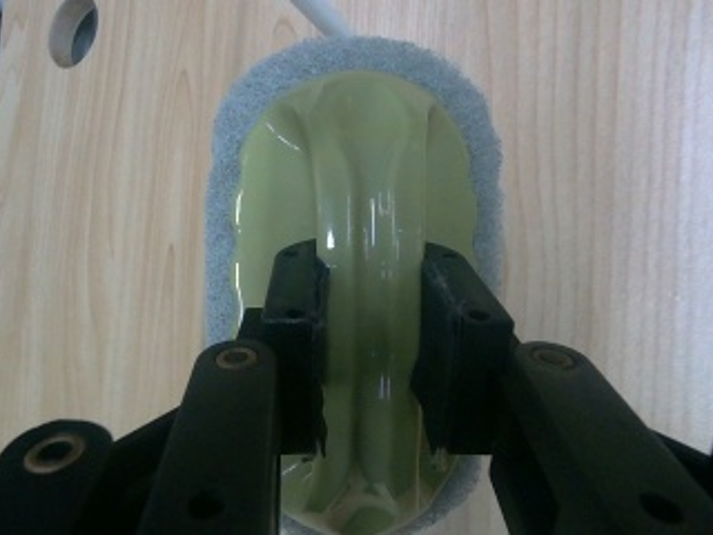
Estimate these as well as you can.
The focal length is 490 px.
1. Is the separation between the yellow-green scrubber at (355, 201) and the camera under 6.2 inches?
yes
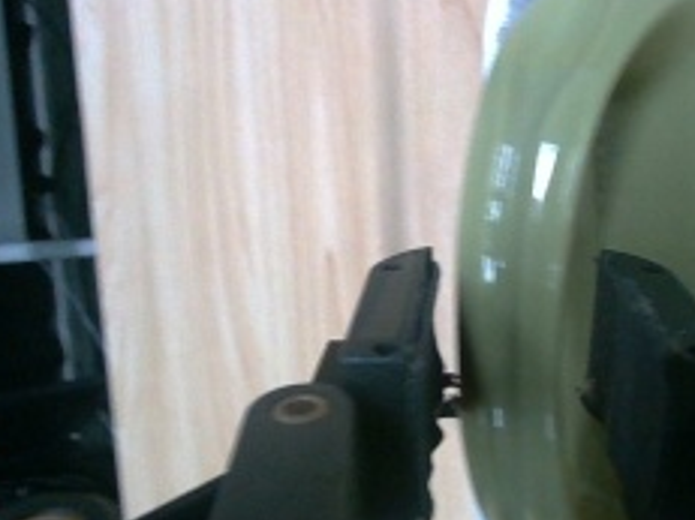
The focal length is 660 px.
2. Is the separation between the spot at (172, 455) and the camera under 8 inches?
no
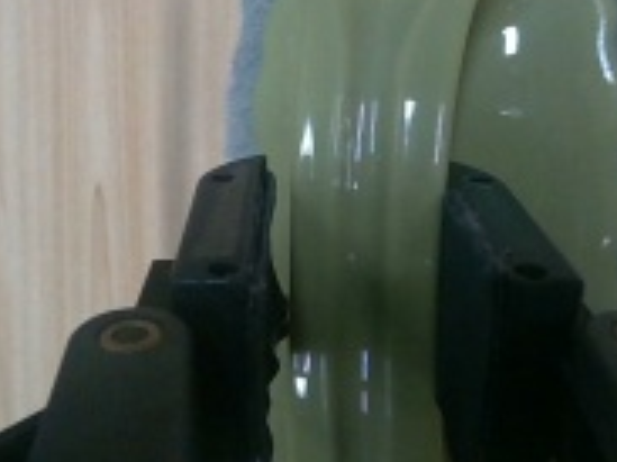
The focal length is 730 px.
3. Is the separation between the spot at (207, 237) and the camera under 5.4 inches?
yes
